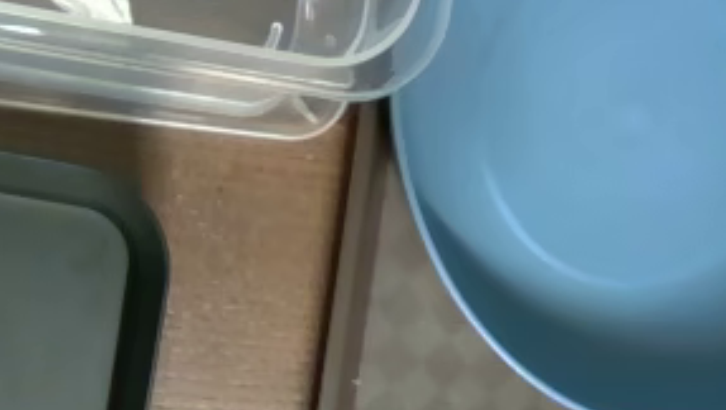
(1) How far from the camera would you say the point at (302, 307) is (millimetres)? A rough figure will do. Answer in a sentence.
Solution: I'd say 259 millimeters.
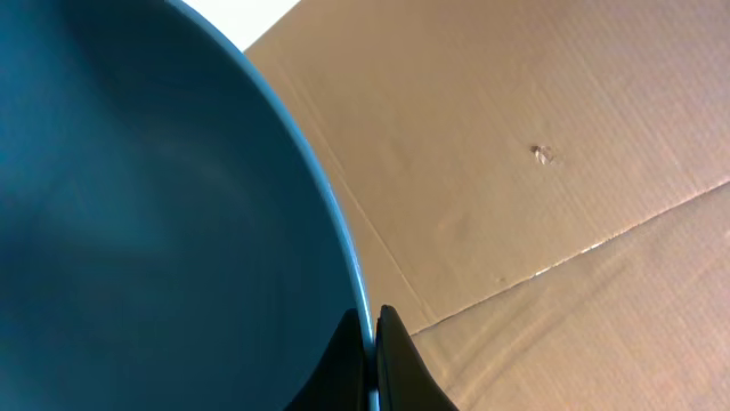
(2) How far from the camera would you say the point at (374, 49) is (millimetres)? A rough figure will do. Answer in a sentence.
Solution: I'd say 416 millimeters.
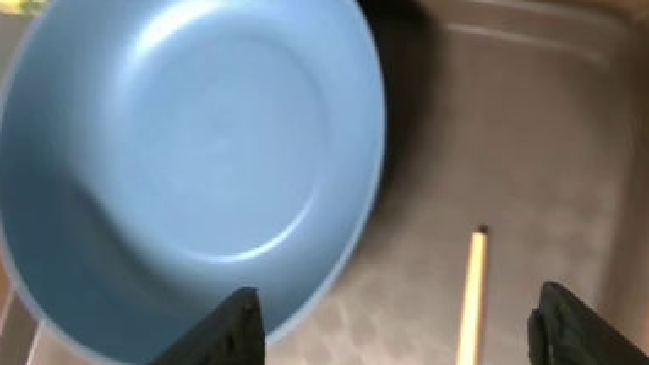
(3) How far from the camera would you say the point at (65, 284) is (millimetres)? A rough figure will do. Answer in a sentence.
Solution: I'd say 277 millimeters.
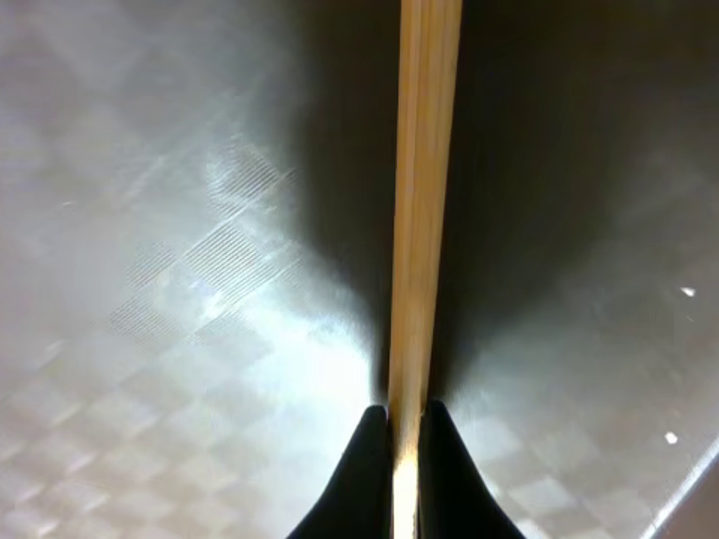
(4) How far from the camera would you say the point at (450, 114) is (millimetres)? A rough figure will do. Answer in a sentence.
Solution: I'd say 68 millimeters.
